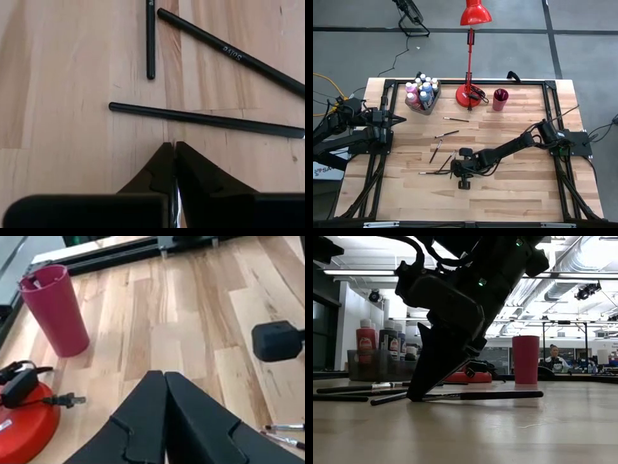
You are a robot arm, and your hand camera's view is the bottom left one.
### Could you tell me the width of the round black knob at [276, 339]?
Around 4.7 centimetres, I'd say.

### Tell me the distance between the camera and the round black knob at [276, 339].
Depth: 38.3 centimetres.

